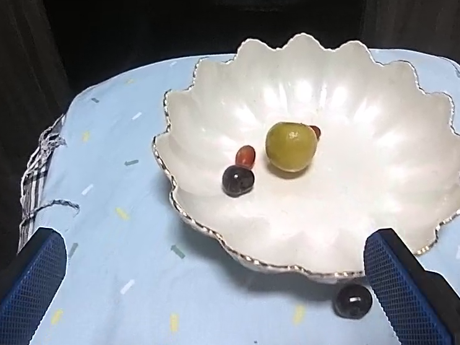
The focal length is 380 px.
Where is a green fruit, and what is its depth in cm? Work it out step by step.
Position in the image: (290, 145)
Endpoints: (284, 173), (295, 122)
Size in the image = √((295 - 284)² + (173 - 122)²) = 52 px
Actual size ≈ 4.6 cm
Distance from the camera = focal length · actual size / size in the image = 380 · 4.6 / 52 = 33.6 cm
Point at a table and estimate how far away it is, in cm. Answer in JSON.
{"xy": [157, 324], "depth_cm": 25.4}
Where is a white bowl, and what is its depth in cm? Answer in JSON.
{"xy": [374, 199], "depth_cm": 31.5}
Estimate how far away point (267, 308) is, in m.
0.26
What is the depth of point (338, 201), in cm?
31.9
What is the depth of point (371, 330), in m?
0.24
